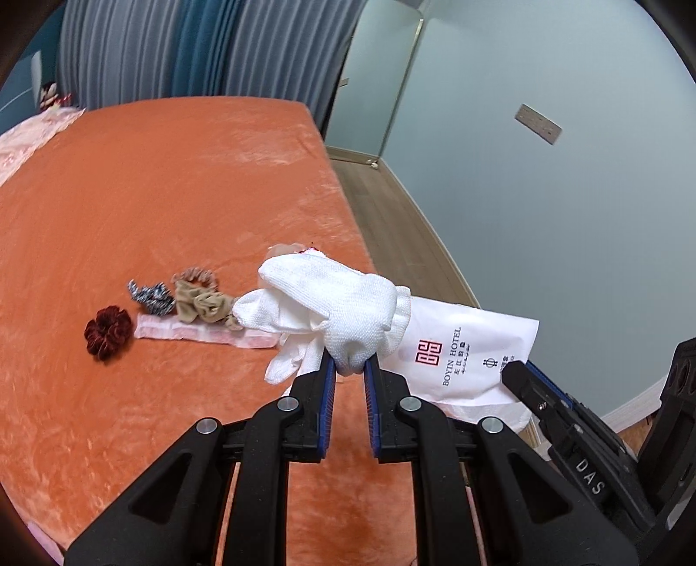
Tell which is farther away: point (469,109) or point (229,247).
Answer: Point (469,109).
Need depth of point (470,450) from the camera.
Answer: About 0.062 meters.
Any idea how far point (425,64) is from point (527,367)?
Answer: About 2.086 meters.
